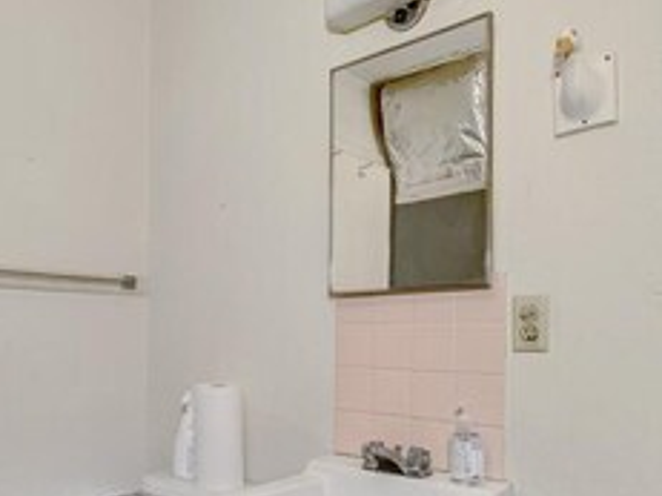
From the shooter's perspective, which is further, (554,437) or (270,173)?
(270,173)

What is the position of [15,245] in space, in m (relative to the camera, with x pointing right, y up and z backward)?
(-0.93, 0.00, -1.92)

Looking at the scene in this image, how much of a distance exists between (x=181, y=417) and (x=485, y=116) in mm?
1190

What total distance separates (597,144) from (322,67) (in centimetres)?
75

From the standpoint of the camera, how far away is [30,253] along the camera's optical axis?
195 centimetres

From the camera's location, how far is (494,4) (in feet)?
5.23

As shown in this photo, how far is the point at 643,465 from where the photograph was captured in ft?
4.26

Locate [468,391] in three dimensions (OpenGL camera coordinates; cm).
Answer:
(29, -33, -154)

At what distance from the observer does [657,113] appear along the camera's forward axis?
1360 millimetres

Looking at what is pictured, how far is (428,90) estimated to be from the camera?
5.66 feet

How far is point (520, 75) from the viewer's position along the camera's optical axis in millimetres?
1543

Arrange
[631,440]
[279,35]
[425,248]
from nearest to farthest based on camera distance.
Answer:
[631,440] < [425,248] < [279,35]

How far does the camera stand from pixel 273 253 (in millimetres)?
1925

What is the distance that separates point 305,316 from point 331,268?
0.51 feet

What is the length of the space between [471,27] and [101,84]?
119 cm

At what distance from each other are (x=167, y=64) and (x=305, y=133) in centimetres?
68

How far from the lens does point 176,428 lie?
6.97 feet

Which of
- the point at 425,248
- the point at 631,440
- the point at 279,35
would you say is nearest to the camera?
the point at 631,440

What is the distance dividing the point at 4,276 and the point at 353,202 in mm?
1013

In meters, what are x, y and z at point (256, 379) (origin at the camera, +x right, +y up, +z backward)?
(-0.23, -0.39, -1.93)

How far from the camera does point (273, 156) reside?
1.95 metres

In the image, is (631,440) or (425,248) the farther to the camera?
(425,248)
